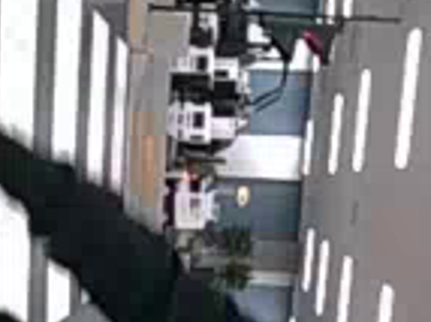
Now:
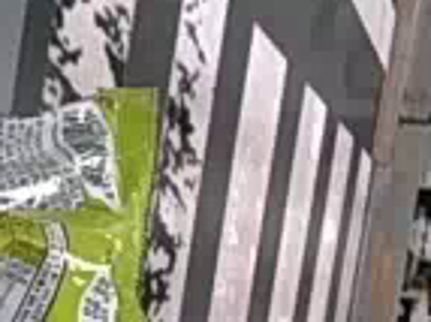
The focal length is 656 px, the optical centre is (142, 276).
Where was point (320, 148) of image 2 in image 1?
[80, 38]
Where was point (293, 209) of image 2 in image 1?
[61, 99]
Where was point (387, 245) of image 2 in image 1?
[148, 127]
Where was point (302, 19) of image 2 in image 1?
out of view
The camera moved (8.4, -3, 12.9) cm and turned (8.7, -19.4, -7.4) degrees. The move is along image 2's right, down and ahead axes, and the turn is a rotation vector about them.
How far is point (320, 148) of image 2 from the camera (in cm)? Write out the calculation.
Match in image 1: (80, 38)
Lens distortion: small
Corrected for the turn = (80, 38) rotated by (-8.7, 19.4, 7.4) degrees = (328, 149)
Parallax in x = 328 - 320 = 8 px, too small to triangulate
Depth ≈ 440.4 cm
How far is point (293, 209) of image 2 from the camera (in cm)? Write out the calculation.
Match in image 1: (61, 99)
Lens distortion: small
Corrected for the turn = (61, 99) rotated by (-8.7, 19.4, 7.4) degrees = (302, 206)
Parallax in x = 302 - 293 = 9 px, too small to triangulate
Depth ≈ 410.9 cm
